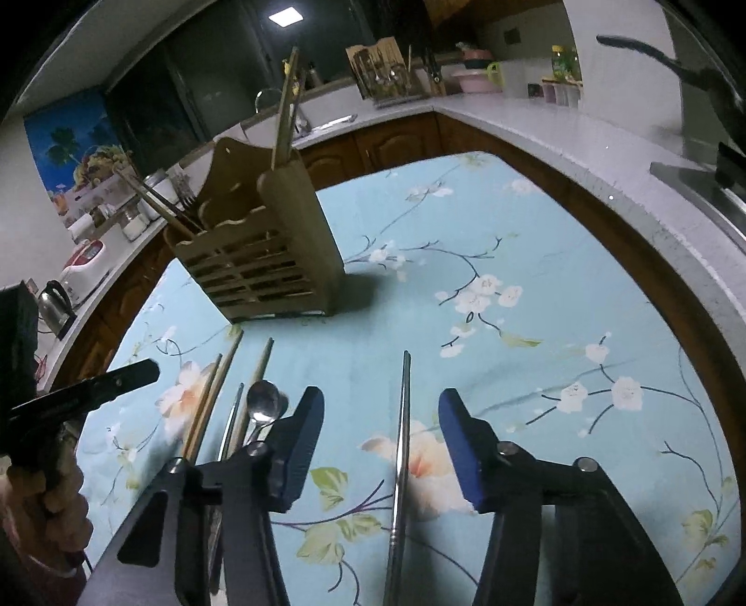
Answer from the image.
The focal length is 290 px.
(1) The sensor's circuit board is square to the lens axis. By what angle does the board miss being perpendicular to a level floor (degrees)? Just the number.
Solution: 40
